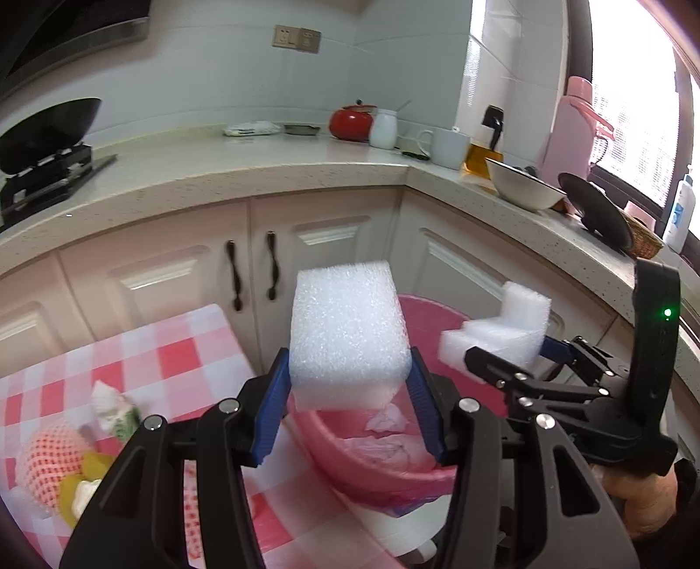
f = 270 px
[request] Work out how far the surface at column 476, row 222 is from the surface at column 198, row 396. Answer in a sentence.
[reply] The actual distance between the surface at column 476, row 222 and the surface at column 198, row 396 is close to 45.7 centimeters.
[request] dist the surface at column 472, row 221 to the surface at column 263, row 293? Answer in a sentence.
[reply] The 3D distance between the surface at column 472, row 221 and the surface at column 263, row 293 comes to 36.8 centimeters.
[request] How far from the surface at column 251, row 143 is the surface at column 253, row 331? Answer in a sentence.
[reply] The direct distance between the surface at column 253, row 331 and the surface at column 251, row 143 works out to 39.3 centimeters.
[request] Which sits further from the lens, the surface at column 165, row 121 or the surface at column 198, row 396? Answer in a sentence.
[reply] As for the surface at column 198, row 396 and the surface at column 165, row 121, the farther away is the surface at column 165, row 121.
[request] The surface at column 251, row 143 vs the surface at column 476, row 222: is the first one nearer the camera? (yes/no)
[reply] no
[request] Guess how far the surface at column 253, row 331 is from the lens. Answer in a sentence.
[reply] The surface at column 253, row 331 has a depth from the camera of 47.6 centimeters.
